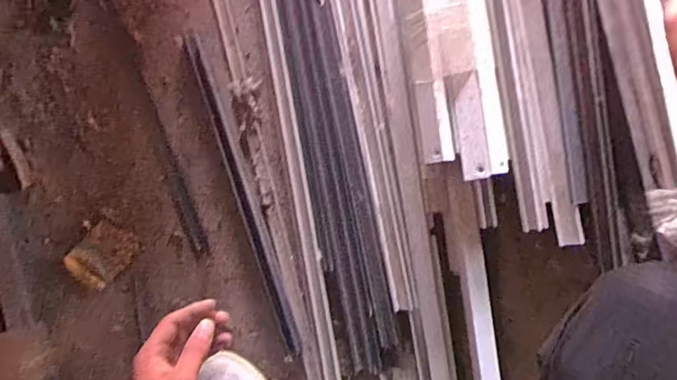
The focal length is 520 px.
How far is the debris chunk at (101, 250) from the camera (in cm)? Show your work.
Opposite edges: (125, 229), (77, 280)
Physical span: about 9.9 cm
Span in the image = sqrt((125 - 77)^2 + (280 - 229)^2) = 70 px
Depth = focal length * physical span / span in the image = 520 * 9.9 / 70 = 73.5 cm
